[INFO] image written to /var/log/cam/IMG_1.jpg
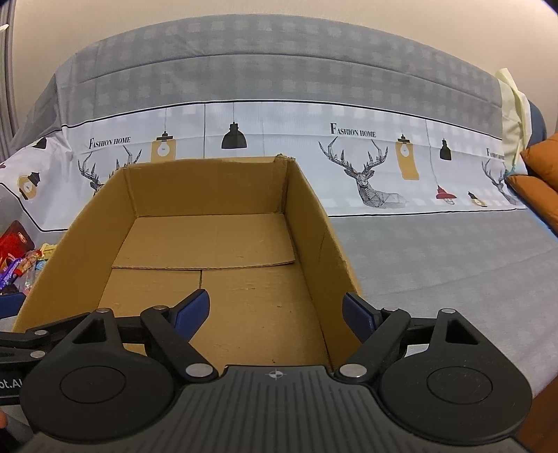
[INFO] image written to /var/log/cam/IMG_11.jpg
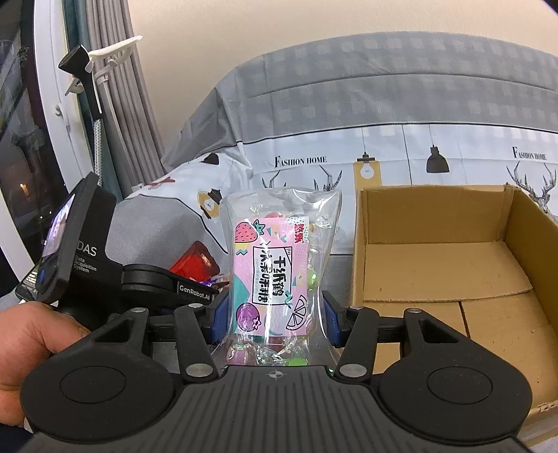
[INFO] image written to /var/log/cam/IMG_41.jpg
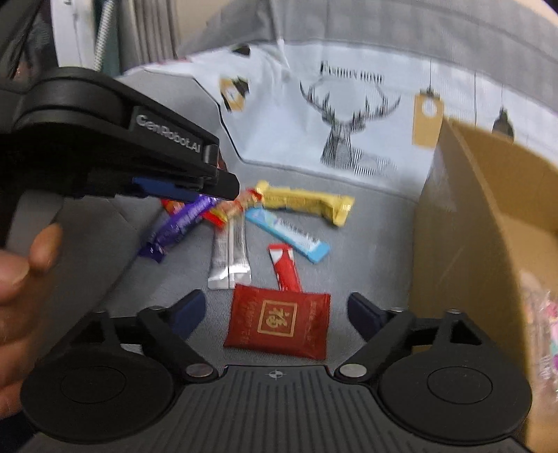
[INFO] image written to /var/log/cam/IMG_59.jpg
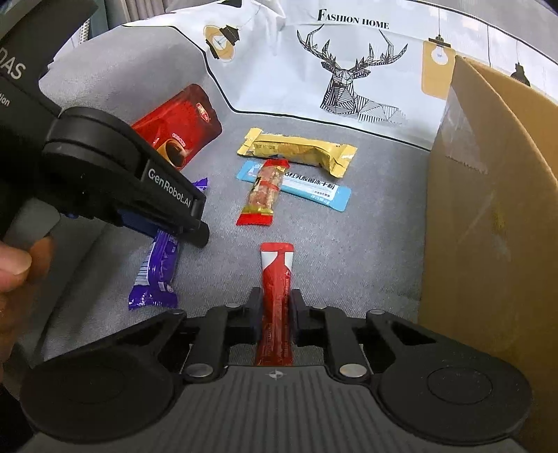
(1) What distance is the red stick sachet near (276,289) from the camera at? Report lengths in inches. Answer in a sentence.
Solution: The distance from the camera to the red stick sachet near (276,289) is 5.6 inches.
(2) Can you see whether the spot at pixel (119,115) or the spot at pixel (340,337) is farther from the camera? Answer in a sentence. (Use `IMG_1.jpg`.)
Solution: Seen from the camera, of the spot at pixel (119,115) and the spot at pixel (340,337) the further one is the spot at pixel (119,115).
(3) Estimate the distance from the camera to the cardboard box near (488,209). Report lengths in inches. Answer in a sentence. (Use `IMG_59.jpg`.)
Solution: Seen from the camera, the cardboard box near (488,209) lies at a depth of 3.9 inches.
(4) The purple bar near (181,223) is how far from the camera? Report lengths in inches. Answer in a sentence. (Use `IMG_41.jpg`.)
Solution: From where the picture was taken, the purple bar near (181,223) is about 11.2 inches away.
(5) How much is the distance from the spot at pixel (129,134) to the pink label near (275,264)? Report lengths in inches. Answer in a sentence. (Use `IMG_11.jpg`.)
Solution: Measured point to point, the spot at pixel (129,134) and the pink label near (275,264) are 39.4 inches apart.
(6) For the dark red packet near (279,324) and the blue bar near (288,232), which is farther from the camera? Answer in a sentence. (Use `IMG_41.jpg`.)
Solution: Between the dark red packet near (279,324) and the blue bar near (288,232), the greater distance from the camera belongs to the blue bar.
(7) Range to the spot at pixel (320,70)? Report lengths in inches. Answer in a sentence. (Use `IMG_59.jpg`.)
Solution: The image puts the spot at pixel (320,70) at a depth of 14.3 inches.
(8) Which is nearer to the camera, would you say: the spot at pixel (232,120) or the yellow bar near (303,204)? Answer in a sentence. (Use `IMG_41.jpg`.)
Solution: Of the spot at pixel (232,120) and the yellow bar near (303,204), nearest the camera position is the yellow bar near (303,204).
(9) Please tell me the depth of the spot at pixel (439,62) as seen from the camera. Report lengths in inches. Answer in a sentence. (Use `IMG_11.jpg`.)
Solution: The spot at pixel (439,62) lies at roughly 17.7 inches from the camera.
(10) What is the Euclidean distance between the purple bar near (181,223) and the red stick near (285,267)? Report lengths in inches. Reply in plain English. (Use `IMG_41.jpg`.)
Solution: Straight-line distance, the purple bar near (181,223) to the red stick near (285,267): 5.1 inches.
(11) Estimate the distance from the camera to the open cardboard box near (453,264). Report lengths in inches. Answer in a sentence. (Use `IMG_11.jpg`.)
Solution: Seen from the camera, the open cardboard box near (453,264) lies at a depth of 13.2 inches.
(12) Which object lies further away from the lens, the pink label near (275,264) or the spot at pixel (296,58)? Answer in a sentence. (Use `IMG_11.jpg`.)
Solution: From the camera's viewpoint, the farther of the pink label near (275,264) and the spot at pixel (296,58) is the spot at pixel (296,58).
